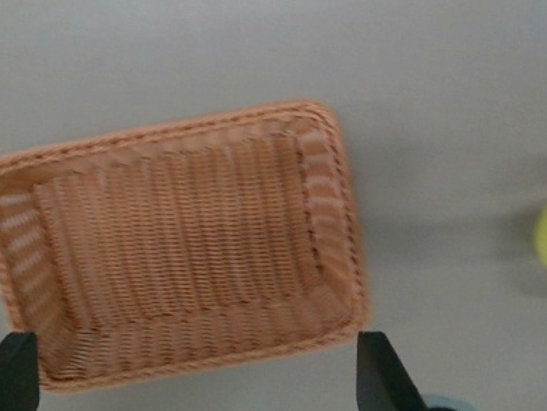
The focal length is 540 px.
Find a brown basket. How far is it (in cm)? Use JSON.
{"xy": [187, 245], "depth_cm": 56.1}
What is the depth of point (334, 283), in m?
0.549
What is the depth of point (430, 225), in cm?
56.7
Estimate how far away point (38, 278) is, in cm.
54.1
